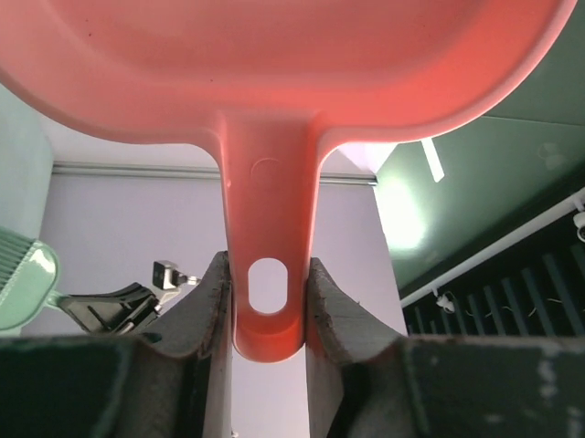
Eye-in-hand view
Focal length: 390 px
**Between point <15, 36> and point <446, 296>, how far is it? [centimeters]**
268.6 centimeters

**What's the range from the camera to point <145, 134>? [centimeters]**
9.8 centimeters

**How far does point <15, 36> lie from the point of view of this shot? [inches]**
3.5 inches

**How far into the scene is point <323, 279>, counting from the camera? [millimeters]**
118 millimeters

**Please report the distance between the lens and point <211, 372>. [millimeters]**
67 millimeters

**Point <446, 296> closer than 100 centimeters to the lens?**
No

